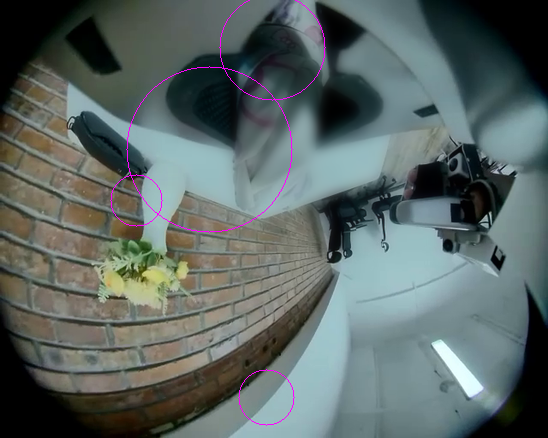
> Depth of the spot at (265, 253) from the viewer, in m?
around 0.64 meters
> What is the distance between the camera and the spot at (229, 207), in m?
around 0.51 meters
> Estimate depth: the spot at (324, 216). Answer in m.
around 2.50 meters
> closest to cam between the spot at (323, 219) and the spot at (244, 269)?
the spot at (244, 269)
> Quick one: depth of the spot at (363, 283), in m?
around 1.94 meters
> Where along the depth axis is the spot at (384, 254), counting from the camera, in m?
around 1.88 meters
